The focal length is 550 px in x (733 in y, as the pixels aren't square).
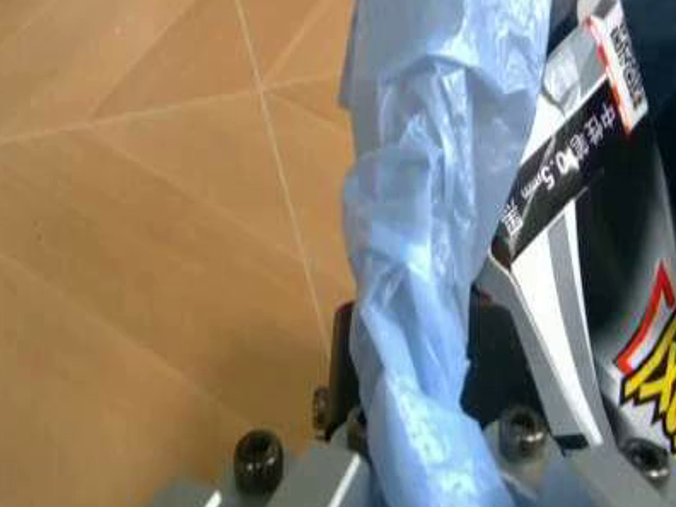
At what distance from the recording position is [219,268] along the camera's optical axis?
0.579 meters

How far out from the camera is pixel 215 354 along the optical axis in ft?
1.757

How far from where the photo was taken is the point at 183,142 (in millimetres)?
653

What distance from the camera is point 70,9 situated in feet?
2.435

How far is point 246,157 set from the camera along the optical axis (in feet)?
2.128

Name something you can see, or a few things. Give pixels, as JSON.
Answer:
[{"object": "blue bag", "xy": [422, 304]}]

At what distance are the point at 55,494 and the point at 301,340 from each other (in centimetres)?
23.0

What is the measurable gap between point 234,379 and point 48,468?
0.162 metres

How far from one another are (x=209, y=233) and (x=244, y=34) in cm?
24.6

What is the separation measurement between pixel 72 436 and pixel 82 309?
97 millimetres

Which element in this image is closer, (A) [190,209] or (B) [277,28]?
(A) [190,209]

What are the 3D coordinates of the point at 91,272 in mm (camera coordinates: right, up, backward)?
(-242, -15, -566)

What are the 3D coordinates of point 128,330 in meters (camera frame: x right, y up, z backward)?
(-0.197, -0.055, -0.541)

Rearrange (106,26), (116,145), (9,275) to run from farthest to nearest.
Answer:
(106,26)
(116,145)
(9,275)

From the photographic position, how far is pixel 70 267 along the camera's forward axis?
568 millimetres

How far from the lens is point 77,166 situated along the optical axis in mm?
626

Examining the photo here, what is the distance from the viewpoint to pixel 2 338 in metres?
0.528

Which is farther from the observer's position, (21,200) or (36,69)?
(36,69)
